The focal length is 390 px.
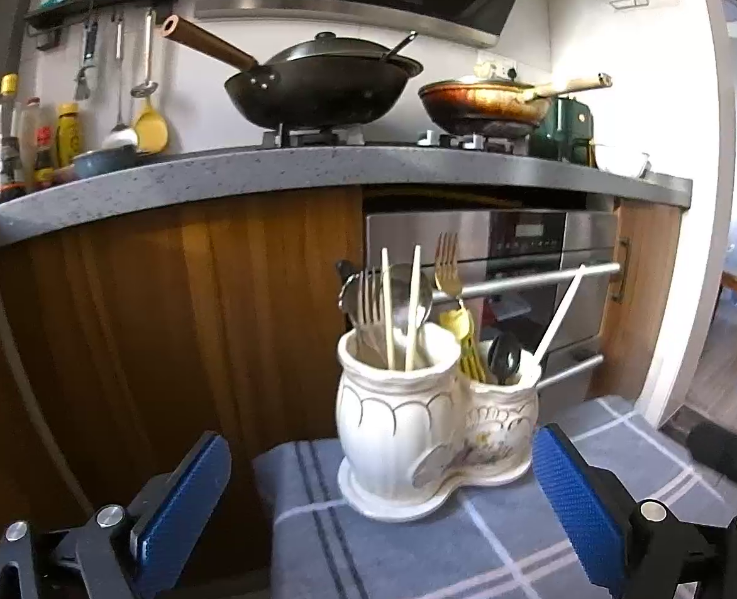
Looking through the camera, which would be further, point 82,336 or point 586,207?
point 586,207

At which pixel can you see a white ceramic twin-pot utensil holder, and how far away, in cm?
[421,433], 24.6 cm

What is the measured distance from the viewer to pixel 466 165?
1.580 feet

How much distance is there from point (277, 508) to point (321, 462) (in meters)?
0.07

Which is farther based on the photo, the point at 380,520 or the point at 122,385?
the point at 122,385

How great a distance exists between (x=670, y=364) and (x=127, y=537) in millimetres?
1391

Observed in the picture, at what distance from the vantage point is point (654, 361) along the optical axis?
103.0 cm

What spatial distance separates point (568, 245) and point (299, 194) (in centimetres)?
51.3

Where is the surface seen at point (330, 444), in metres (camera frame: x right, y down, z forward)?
(-0.041, 0.153, 0.390)

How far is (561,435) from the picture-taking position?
3.83 inches

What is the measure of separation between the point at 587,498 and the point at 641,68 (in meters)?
1.40

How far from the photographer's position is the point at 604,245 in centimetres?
71.8

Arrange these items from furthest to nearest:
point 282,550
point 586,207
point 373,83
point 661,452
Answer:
point 586,207, point 373,83, point 661,452, point 282,550

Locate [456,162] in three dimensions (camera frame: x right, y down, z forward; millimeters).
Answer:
(112, -179, 474)

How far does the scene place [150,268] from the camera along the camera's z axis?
38.4cm

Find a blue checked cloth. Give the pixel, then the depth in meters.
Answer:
(446, 571), 0.240 meters

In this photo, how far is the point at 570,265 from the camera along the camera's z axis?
0.68 meters

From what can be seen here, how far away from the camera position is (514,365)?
32.3cm

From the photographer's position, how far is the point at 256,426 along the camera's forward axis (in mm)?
503
